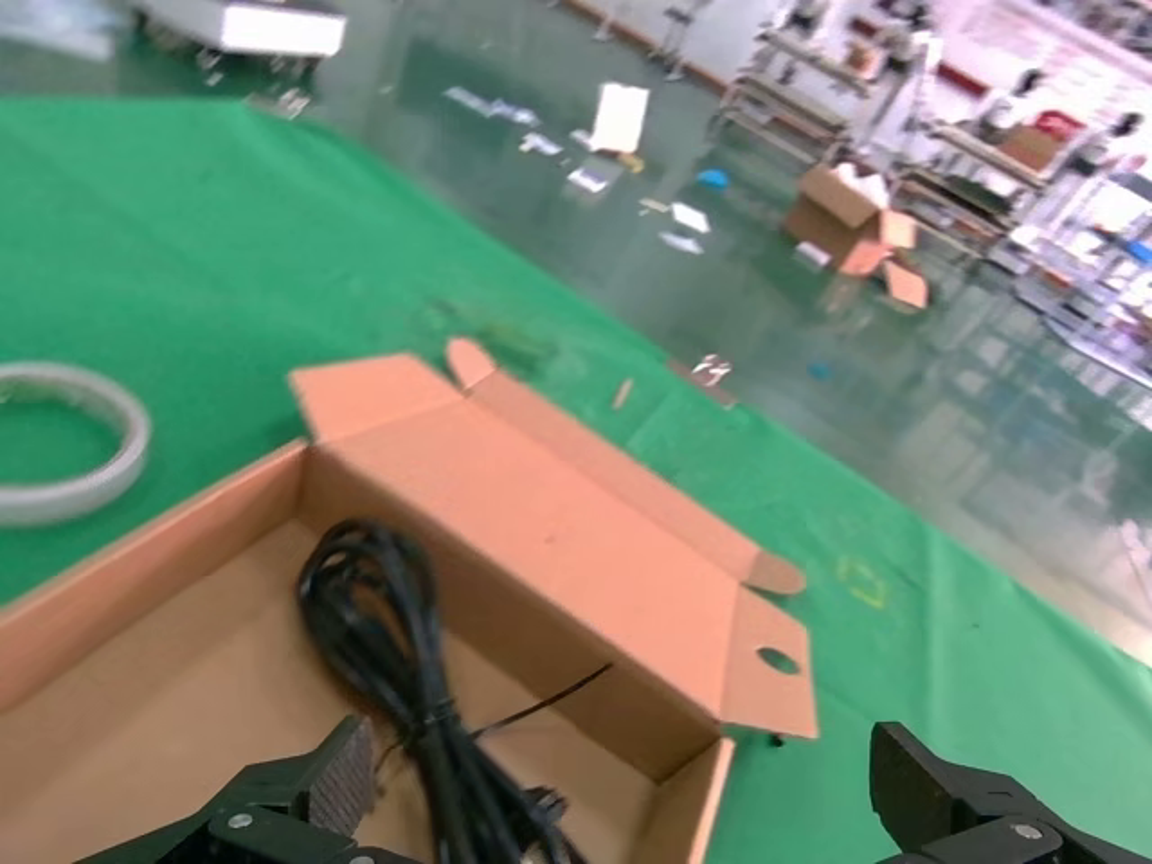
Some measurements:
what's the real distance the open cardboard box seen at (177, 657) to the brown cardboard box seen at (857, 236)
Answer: 428.3 centimeters.
